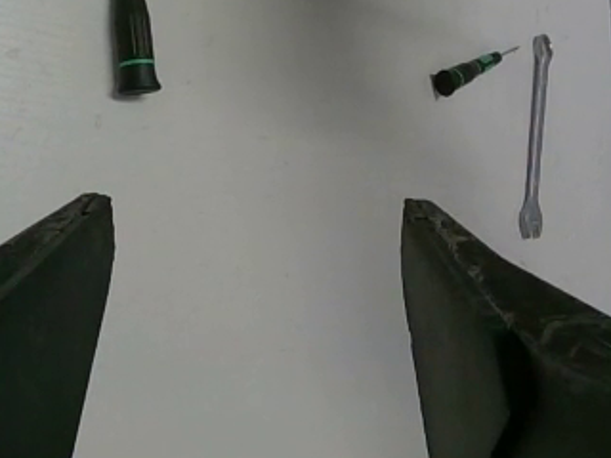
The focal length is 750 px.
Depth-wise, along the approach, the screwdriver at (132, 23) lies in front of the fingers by 17 cm.
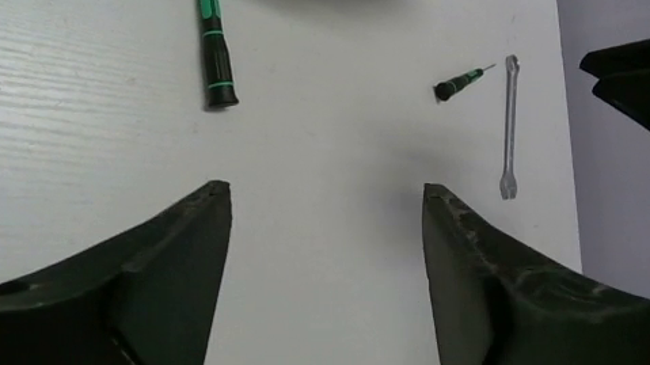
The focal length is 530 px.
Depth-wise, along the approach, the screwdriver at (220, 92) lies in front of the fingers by 16 cm.
